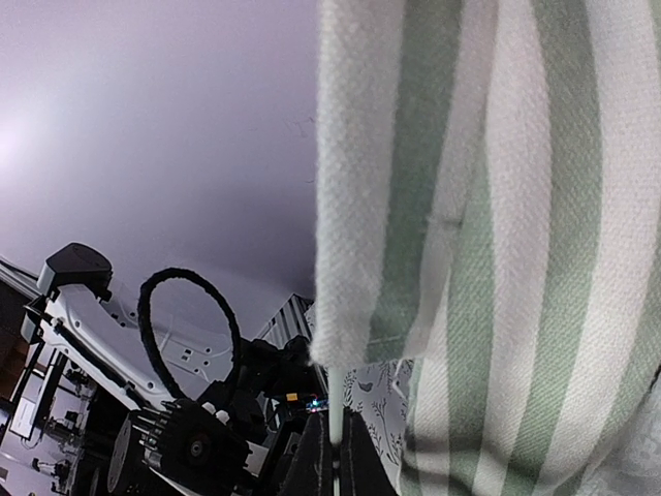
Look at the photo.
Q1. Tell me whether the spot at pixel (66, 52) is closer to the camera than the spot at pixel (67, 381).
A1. yes

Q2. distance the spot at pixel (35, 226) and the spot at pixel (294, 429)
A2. around 655 mm

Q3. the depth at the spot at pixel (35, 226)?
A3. around 511 mm

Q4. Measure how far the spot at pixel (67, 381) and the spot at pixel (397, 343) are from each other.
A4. around 3970 mm

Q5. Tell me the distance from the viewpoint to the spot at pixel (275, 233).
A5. around 657 mm

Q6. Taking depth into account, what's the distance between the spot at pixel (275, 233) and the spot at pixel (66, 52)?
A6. around 510 mm

